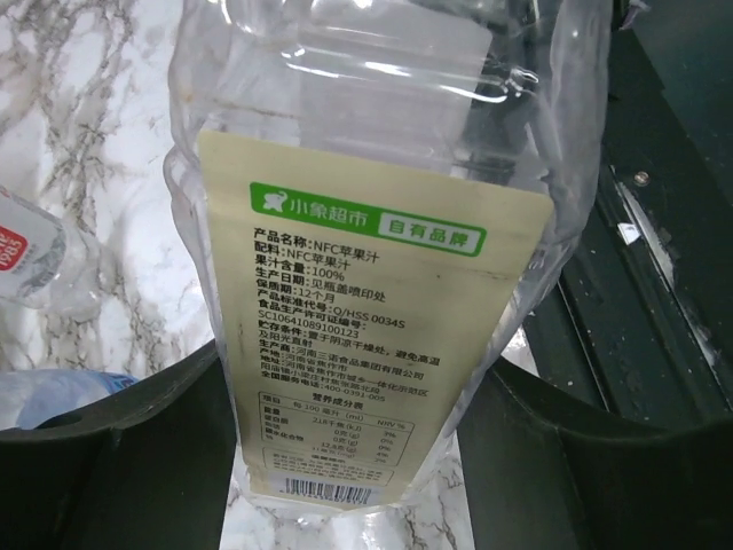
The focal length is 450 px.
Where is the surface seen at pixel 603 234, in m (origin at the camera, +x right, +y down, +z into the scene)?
(0.164, -0.033, 0.314)

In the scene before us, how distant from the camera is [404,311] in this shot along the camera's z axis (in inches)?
3.09

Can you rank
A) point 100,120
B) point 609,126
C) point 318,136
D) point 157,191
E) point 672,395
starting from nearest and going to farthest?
point 318,136 → point 672,395 → point 609,126 → point 157,191 → point 100,120

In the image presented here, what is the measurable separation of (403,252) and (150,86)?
451 mm

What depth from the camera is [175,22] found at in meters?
0.448

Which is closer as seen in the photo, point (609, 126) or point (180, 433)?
point (180, 433)

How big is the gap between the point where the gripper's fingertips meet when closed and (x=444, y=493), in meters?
0.171

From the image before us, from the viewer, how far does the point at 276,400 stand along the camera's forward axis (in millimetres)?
105

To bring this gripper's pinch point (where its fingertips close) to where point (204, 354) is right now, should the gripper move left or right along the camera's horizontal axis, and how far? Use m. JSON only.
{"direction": "left", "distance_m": 0.037}

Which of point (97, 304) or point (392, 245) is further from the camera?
point (97, 304)

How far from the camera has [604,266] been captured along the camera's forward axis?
306mm

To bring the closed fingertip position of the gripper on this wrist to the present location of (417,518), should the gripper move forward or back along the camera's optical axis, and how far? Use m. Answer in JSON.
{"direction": "forward", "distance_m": 0.117}

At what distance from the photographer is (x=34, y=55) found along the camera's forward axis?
463 mm

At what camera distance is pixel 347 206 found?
0.065m

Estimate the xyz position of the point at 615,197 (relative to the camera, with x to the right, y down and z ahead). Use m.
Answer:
(0.178, -0.060, 0.322)

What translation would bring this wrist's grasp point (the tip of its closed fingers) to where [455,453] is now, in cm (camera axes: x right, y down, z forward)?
(5.9, 8.8, 12.8)

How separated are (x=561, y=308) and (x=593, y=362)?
4.0 centimetres

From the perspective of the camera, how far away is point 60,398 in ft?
0.728

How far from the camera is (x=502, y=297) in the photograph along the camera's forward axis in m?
0.074

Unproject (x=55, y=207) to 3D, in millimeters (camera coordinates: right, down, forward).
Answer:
(-274, -63, 387)

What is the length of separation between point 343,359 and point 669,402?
0.268m

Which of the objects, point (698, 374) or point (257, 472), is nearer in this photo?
point (257, 472)

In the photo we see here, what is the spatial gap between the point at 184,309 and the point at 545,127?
32.0cm

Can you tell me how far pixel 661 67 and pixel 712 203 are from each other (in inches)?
4.89

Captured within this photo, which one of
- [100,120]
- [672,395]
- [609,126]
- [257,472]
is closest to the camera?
[257,472]

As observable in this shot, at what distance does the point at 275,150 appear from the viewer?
0.202 feet
